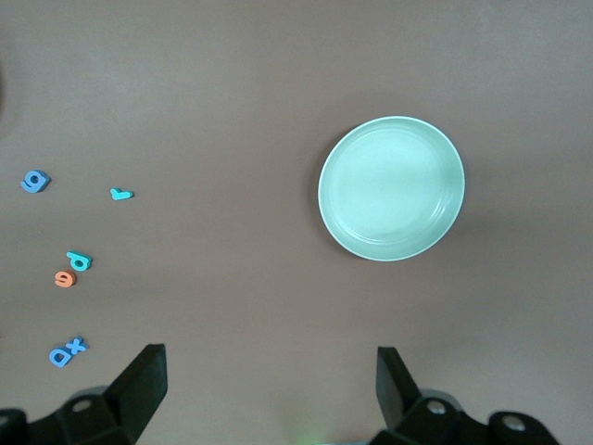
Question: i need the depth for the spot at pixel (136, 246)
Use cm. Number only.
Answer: 52.3

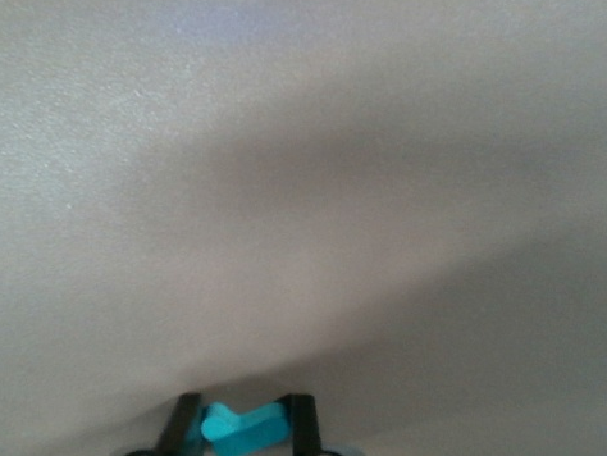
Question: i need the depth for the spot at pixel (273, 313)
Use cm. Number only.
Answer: 15.0

